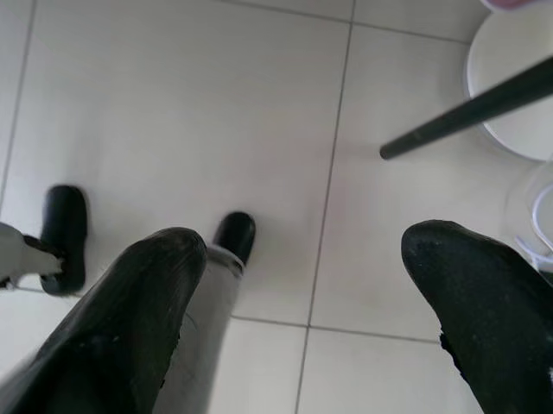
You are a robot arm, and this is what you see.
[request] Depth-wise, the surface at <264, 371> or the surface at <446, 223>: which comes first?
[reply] The surface at <446, 223>
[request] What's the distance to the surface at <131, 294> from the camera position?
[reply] Approx. 64 millimeters
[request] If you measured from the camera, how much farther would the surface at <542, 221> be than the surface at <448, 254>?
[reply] Approx. 539 millimeters
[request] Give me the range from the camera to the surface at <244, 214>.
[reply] Approx. 605 millimeters
